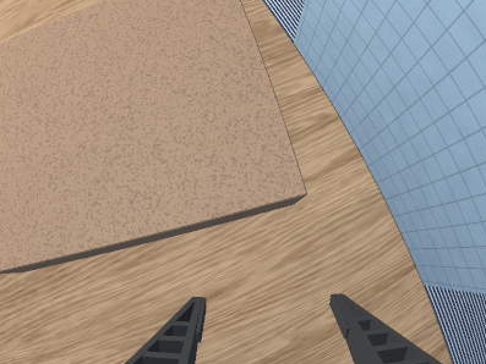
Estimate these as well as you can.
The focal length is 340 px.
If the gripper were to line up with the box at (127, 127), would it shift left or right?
left
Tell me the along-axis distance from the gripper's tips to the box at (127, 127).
11.1 centimetres
